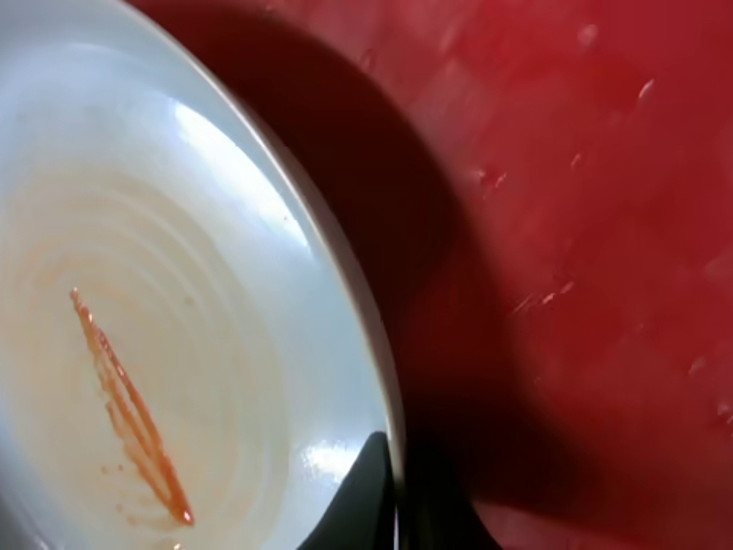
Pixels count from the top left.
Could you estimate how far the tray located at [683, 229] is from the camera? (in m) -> 0.071 metres
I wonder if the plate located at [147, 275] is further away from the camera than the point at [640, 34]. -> yes
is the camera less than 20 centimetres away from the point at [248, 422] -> yes
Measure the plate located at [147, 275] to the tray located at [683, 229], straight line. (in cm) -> 10.9 centimetres
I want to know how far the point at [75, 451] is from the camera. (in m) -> 0.153 metres
